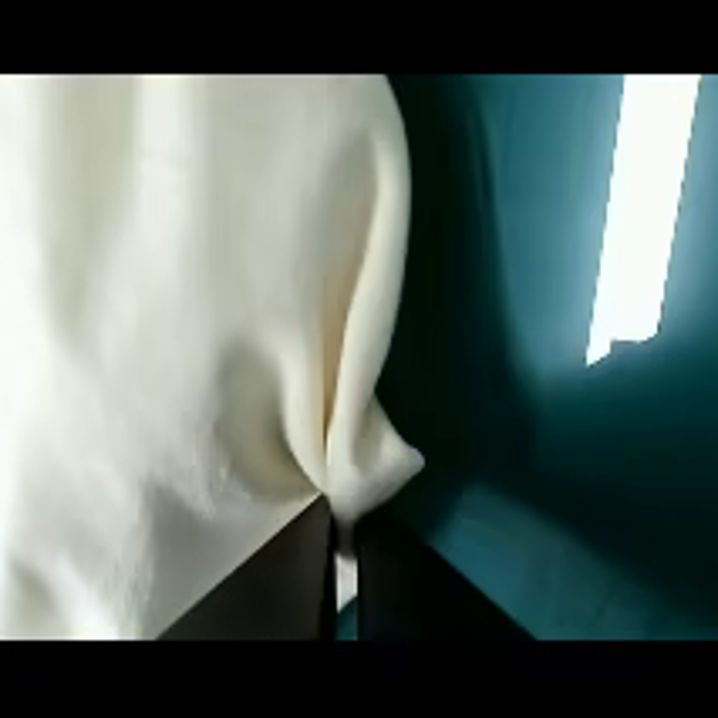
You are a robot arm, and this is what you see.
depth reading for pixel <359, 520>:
150 mm
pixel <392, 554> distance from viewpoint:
130 mm
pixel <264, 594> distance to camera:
114 mm
